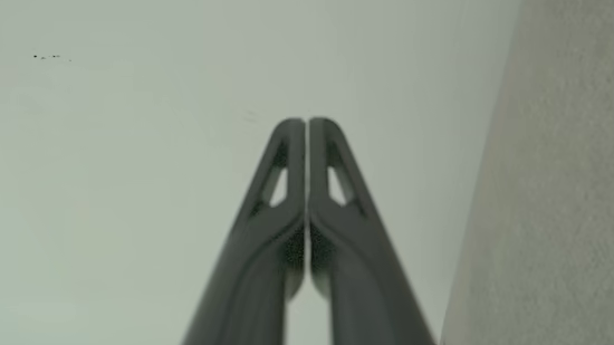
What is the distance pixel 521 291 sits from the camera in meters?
0.36

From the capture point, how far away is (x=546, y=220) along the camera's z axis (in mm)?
320

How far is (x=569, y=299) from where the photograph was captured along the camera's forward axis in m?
0.29

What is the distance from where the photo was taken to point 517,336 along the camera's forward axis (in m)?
0.37

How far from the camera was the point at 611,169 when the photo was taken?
24.7cm
